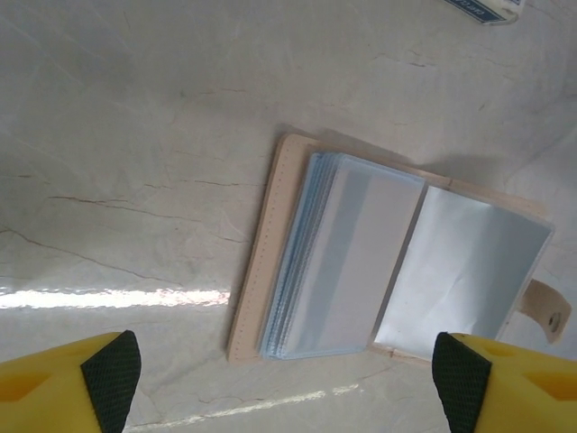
Centering the tool tip on the open holder near (397, 271) calls for a sideways translation of 5.9 cm right.
Depth-wise, along the approach, the open holder near (397, 271) lies in front of the fingers by 8.5 cm.
